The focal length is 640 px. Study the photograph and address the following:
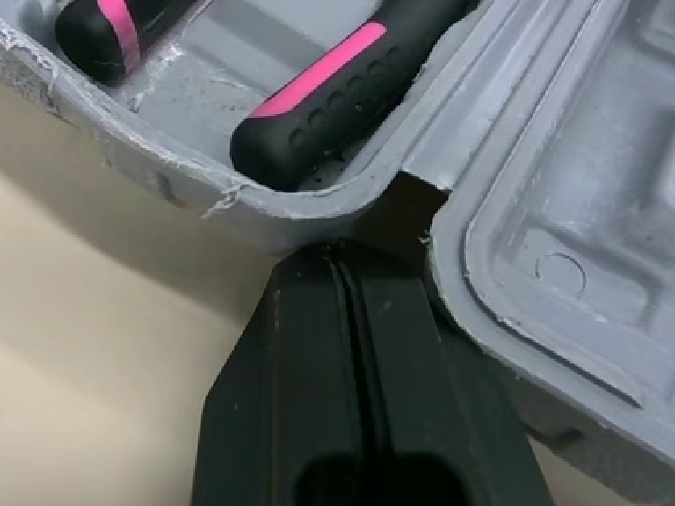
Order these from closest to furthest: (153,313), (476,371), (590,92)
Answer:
(476,371) < (153,313) < (590,92)

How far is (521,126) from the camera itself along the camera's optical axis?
8.8 cm

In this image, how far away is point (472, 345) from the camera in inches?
2.88

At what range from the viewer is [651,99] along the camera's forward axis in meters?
0.115

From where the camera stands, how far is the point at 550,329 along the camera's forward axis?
0.075m

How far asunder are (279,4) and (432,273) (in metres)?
0.057

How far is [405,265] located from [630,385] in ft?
0.092

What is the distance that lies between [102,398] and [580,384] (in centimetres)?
6.1

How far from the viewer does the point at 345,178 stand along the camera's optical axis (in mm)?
82

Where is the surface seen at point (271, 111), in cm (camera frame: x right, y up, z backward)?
(-0.9, 1.9, -8.4)

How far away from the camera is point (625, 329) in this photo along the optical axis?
0.279ft

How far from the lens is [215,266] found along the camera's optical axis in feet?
0.312

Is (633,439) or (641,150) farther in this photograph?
(641,150)

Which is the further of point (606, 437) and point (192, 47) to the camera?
point (192, 47)

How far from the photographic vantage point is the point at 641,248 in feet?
0.323

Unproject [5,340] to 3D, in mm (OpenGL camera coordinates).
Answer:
(-48, -13, -88)

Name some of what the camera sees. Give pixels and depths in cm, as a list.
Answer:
- plier handles (418, 18): 9.6 cm
